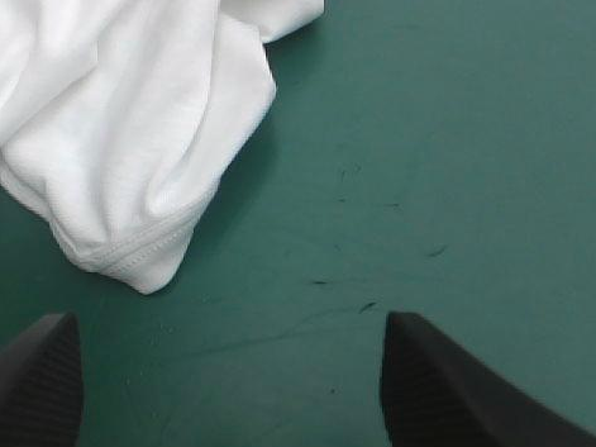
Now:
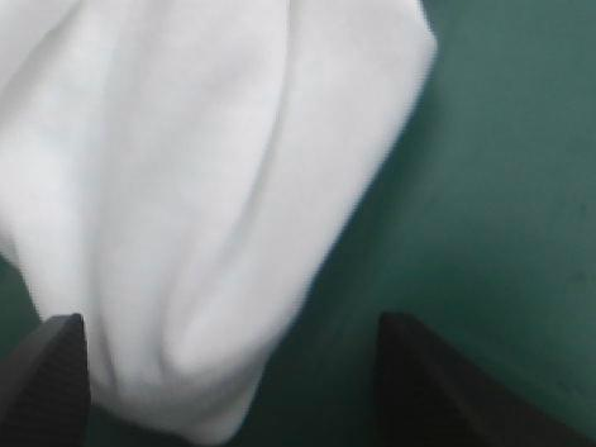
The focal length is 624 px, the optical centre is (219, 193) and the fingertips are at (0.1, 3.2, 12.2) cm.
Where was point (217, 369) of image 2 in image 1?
[173, 216]
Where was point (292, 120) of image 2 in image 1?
[210, 115]
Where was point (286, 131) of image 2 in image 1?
[207, 119]
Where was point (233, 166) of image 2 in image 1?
[183, 129]
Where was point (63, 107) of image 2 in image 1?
[78, 118]
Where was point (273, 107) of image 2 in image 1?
[202, 109]
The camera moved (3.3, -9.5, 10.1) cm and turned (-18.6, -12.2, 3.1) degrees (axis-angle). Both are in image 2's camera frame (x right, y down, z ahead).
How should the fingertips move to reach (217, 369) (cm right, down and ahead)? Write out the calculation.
In image 1: (173, 216)
Lens distortion: small
Without the rotation = (173, 216) rotated by (18.6, 12.2, -3.1) degrees = (304, 6)
Parallax in y = 6 − 369 = -363 px
Pixels from centre = 6 − 193 = -187 px
Depth = (focal length × move down − pixels from centre × move ahead) / parallax = (624 × (-9.5) − (-187) × 10.1) / (-363) = (-5928 − (-1888.7)) / (-363) = -4039.3 / (-363) = 11.1 cm
Right of the camera = (x − centre x) × depth / focal length = (217 − 219) × 11.1 / 624 = 0.0 cm
Down from the camera = (y − centre y) × depth / focal length = (369 − 193) × 11.1 / 624 = 3.1 cm
Offset = (right, down, depth) − fingertips = (0.0, 3.1, 11.1) − (0.1, 3.2, 12.2) = (-0.1, -0.1, -1.1) cm
Would the fingertips close on that exact spot? yes
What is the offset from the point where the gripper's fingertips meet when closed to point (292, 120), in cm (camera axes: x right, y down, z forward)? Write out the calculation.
In image 1: (210, 115)
Lens distortion: small
Without the rotation = (210, 115) rotated by (18.6, 12.2, -3.1) degrees = (341, -116)
Parallax in y = -116 − 120 = -236 px
Pixels from centre = -116 − 193 = -309 px
Depth = (focal length × move down − pixels from centre × move ahead) / parallax = (624 × (-9.5) − (-309) × 10.1) / (-236) = (-5928 − (-3120.9)) / (-236) = -2807.1 / (-236) = 11.9 cm
Right of the camera = (x − centre x) × depth / focal length = (292 − 219) × 11.9 / 624 = 1.4 cm
Down from the camera = (y − centre y) × depth / focal length = (120 − 193) × 11.9 / 624 = -1.4 cm
Offset = (right, down, depth) − fingertips = (1.4, -1.4, 11.9) − (0.1, 3.2, 12.2) = (1.3, -4.6, -0.3) cm
Would the fingertips close on that exact spot? no
